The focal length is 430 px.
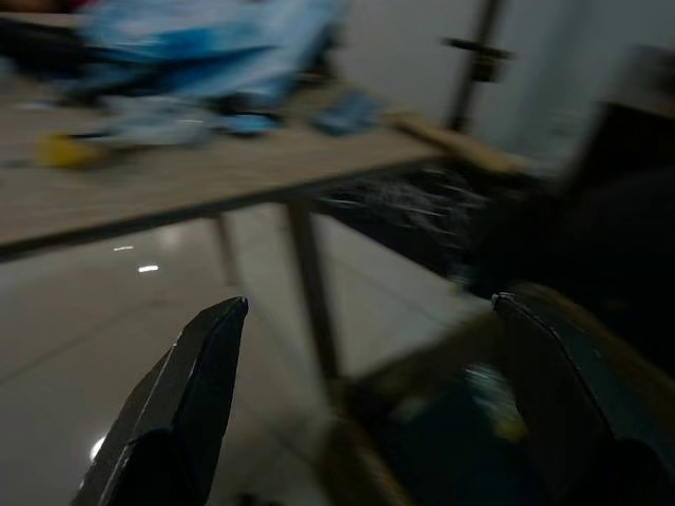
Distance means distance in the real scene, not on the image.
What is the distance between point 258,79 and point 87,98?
178 mm

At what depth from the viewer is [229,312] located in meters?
0.096

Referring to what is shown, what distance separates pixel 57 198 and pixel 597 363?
1.139 ft

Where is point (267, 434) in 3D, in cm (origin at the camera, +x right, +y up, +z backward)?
(-14.6, -39.2, -91.9)

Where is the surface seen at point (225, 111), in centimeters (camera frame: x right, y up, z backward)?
(-11.7, 14.7, -45.8)

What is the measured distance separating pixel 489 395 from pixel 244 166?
0.369 m

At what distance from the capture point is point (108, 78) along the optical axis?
0.444 meters

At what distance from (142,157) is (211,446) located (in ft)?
1.135

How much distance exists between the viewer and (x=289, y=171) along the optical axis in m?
0.385

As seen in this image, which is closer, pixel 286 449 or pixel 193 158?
pixel 193 158

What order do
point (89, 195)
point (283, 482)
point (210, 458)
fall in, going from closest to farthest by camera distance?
point (210, 458), point (89, 195), point (283, 482)

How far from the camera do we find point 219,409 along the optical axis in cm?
8.8

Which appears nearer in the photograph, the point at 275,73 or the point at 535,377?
the point at 535,377

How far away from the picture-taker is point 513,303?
10.3 centimetres

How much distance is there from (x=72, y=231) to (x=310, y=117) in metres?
0.281

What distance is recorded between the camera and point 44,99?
1.451 ft

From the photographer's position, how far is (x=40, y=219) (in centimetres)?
28.8

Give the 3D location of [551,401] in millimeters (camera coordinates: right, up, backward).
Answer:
(41, -28, -82)

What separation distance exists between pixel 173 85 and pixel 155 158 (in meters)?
0.145

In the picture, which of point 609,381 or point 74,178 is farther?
point 74,178

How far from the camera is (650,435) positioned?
6.4cm

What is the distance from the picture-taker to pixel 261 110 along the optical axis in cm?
47.5

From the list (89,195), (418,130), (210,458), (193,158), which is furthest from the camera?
(418,130)
